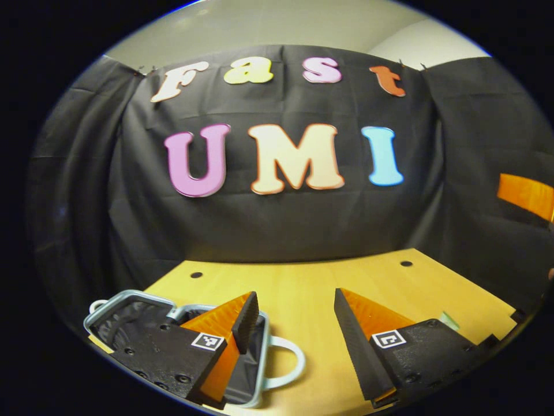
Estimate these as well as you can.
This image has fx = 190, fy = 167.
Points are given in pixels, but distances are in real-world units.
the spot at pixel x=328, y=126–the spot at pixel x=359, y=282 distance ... 680 mm
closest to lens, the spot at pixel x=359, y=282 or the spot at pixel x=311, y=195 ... the spot at pixel x=359, y=282
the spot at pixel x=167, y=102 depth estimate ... 631 mm
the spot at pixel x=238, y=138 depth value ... 661 mm
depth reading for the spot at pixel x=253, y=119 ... 653 mm
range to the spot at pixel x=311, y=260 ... 747 mm
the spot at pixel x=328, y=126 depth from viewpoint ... 663 mm
